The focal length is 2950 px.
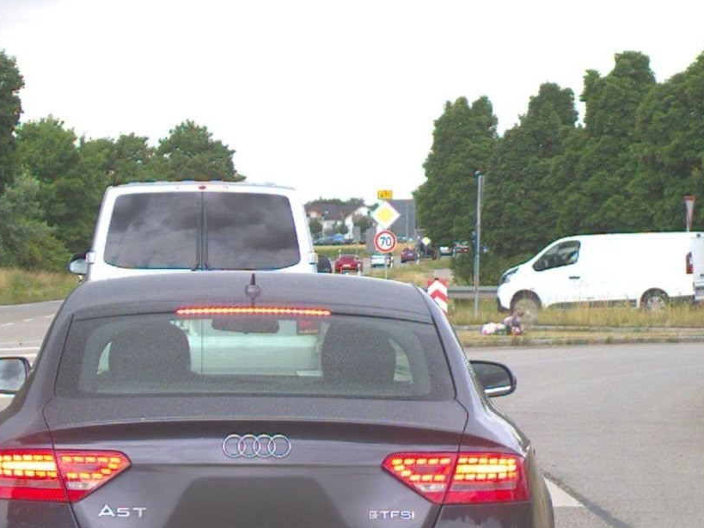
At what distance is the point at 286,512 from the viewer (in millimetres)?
8197

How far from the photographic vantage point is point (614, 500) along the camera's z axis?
57.2 feet

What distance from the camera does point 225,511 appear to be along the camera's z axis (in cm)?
823

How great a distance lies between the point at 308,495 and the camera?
811cm

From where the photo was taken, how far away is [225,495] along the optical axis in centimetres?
812

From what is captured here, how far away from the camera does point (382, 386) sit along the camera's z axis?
888 cm

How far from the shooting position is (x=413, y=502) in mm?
8108

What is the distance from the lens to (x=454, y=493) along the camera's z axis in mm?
8157
